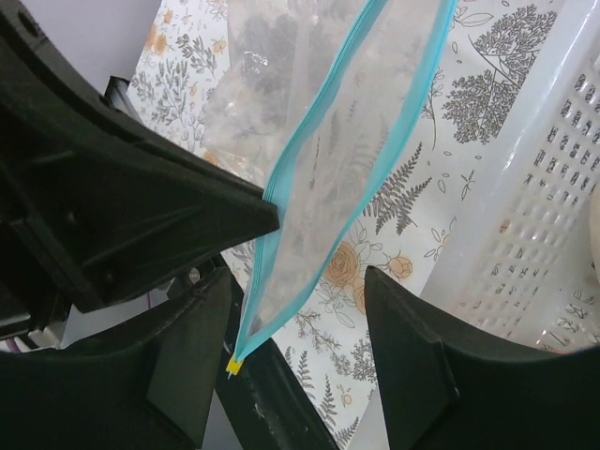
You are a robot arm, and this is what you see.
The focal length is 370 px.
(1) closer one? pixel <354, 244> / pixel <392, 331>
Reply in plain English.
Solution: Pixel <392, 331> is closer.
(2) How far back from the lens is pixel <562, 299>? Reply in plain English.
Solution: Maybe 21.3 cm.
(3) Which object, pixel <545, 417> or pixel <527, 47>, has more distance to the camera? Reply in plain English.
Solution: Pixel <527, 47> is farther.
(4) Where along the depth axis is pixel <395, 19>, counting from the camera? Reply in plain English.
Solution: Pixel <395, 19> sits about 28.9 cm away.
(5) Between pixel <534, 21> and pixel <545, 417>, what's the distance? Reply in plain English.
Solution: Best guess: 26.7 cm.
